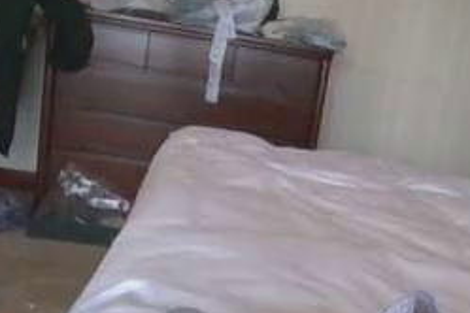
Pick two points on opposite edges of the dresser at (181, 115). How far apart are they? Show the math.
True size ~ 115.6 cm
Edges: (43, 98), (317, 132)
Size in pixels = sqrt((317 - 43)**2 + (132 - 98)**2) = 276 px
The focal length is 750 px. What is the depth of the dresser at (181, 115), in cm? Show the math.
Depth = focal length * true size / size in pixels = 750 * 115.6 / 276 = 314.1 cm
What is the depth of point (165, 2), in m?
3.120
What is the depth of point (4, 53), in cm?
265.9
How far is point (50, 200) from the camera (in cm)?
302.2
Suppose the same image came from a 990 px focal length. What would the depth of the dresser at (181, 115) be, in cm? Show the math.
Depth = focal length * true size / size in pixels = 990 * 115.6 / 276 = 414.7 cm
